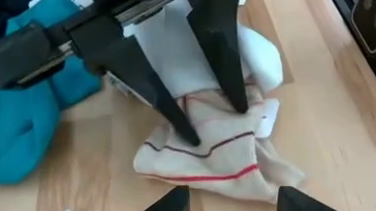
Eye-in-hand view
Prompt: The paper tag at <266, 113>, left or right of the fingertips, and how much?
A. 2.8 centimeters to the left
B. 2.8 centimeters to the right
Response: B.

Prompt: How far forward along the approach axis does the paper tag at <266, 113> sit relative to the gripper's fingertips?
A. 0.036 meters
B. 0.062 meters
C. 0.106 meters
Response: C.

